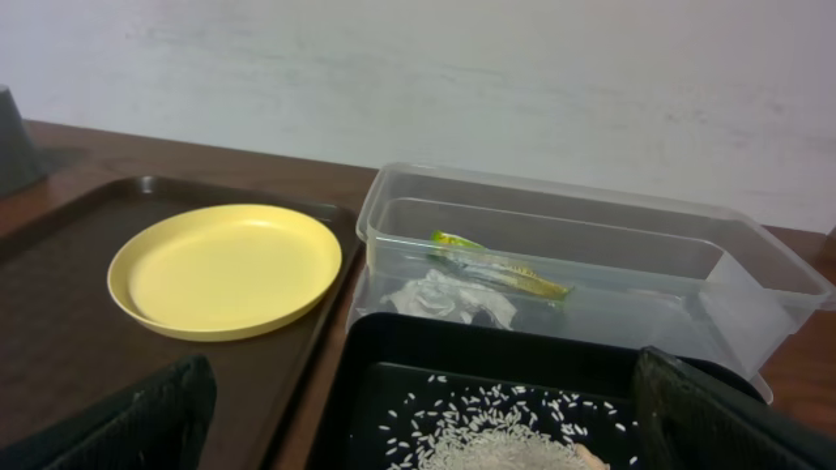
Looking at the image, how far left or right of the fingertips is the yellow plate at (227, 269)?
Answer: left: 6.6 inches
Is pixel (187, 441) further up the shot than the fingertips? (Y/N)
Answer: N
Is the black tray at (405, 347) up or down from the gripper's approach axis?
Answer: down
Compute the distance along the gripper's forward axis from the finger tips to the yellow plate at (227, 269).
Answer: 10.1 inches
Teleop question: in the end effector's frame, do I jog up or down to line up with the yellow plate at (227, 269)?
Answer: down
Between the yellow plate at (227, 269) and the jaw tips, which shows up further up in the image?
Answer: the yellow plate at (227, 269)
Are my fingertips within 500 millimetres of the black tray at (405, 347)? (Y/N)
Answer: Y
